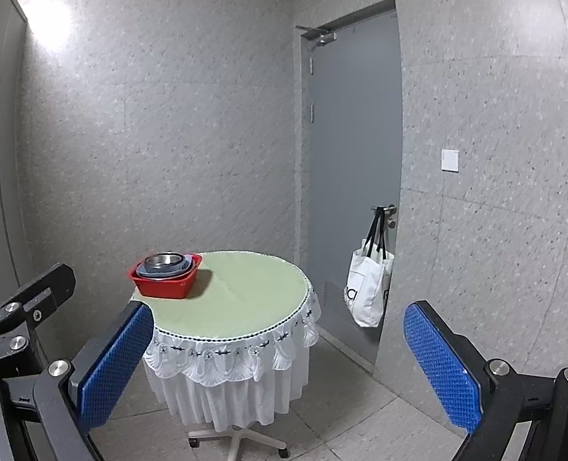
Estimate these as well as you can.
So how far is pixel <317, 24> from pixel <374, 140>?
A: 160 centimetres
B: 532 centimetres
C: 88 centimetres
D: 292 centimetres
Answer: C: 88 centimetres
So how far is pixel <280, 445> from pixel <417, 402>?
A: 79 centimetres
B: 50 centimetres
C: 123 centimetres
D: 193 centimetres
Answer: A: 79 centimetres
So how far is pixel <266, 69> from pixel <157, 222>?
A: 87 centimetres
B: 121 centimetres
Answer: B: 121 centimetres
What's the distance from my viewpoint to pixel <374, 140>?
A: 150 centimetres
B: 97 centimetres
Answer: A: 150 centimetres
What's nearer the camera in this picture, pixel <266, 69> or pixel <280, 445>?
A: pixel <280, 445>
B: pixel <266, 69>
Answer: A: pixel <280, 445>
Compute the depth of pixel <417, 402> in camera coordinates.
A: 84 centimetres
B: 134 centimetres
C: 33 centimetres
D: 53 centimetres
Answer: B: 134 centimetres
